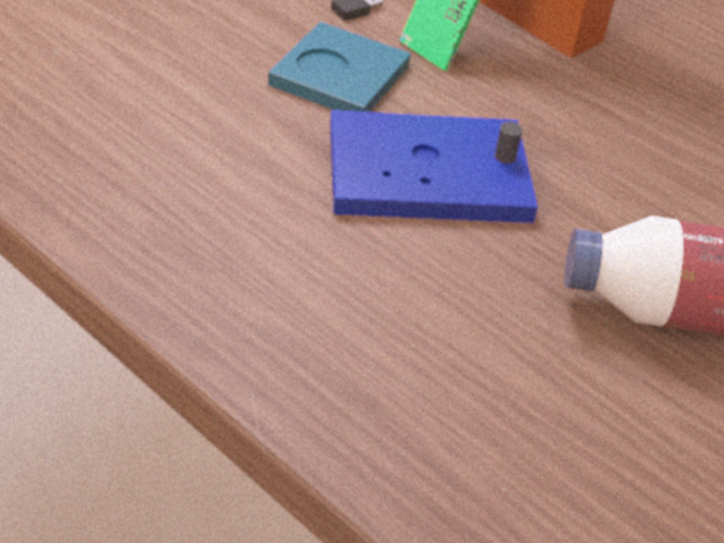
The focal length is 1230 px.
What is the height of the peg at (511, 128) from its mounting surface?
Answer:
2 centimeters
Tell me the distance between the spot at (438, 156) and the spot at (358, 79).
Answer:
8 centimeters
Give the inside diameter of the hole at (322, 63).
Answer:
3 centimeters
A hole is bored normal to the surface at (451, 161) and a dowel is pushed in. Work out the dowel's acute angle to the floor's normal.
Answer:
0°
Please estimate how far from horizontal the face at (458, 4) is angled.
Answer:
67°
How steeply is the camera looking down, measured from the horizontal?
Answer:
44°
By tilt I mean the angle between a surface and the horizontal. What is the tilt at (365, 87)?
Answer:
0°
